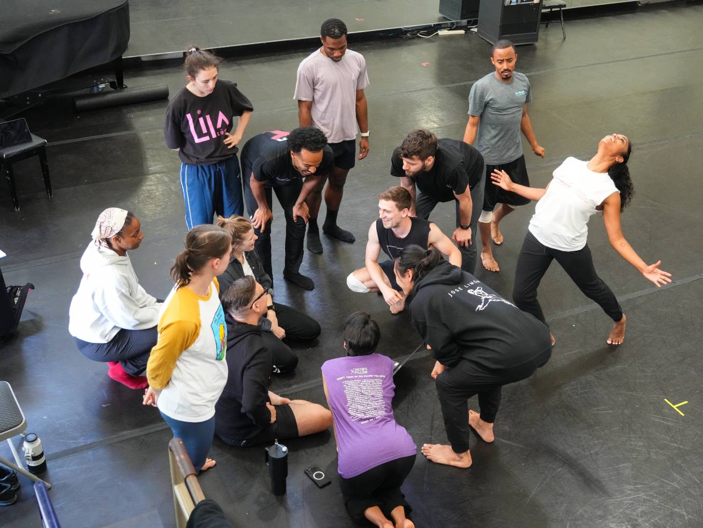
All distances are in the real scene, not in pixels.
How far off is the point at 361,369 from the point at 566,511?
118cm

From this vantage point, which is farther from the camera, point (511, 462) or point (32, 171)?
point (32, 171)

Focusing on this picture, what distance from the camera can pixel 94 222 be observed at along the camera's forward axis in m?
5.31

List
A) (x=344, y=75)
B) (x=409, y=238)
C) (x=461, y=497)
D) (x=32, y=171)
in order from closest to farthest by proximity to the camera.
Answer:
(x=461, y=497) < (x=409, y=238) < (x=344, y=75) < (x=32, y=171)

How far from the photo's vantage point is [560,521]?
3.15m

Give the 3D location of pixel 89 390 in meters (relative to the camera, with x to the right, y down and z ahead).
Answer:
(-1.47, 0.71, 3.83)

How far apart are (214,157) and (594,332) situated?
2640 mm

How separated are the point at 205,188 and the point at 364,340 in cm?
180

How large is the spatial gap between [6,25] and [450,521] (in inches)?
219

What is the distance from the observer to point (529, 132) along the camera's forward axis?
474 cm

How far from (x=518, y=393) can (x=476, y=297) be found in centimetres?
107

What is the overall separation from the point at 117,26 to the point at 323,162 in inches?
146

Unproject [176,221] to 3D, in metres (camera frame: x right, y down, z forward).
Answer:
(-1.37, -0.33, 5.34)

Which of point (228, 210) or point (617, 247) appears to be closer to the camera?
point (617, 247)

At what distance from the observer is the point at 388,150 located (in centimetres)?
638

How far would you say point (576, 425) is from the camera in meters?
3.65

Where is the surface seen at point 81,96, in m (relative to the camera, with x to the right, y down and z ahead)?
(-2.77, -1.72, 7.04)

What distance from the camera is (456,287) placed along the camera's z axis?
10.1ft

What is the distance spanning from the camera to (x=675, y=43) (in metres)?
9.21

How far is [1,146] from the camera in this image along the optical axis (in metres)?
5.33

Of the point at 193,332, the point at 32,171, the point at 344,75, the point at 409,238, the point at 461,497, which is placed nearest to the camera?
the point at 193,332

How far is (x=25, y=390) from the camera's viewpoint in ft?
12.5
